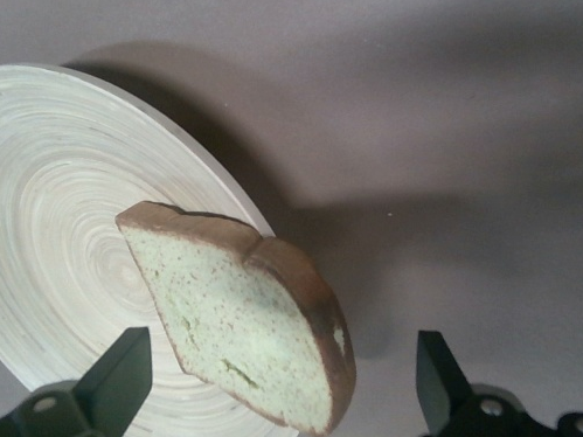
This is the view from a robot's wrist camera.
What's the remaining forward stroke to the plate @ (51, 151) in meters?
0.118

How far is the bread @ (251, 318) from the end effector fingertips in meters?
0.058

Give the horizontal offset in the image from the fingertips to the plate @ (51, 151). (in meters) Count right as positive.
-0.150

Homework: given the wrist camera view, must the robot's hand move up or down to point directly at the plate @ (51, 151)?
up

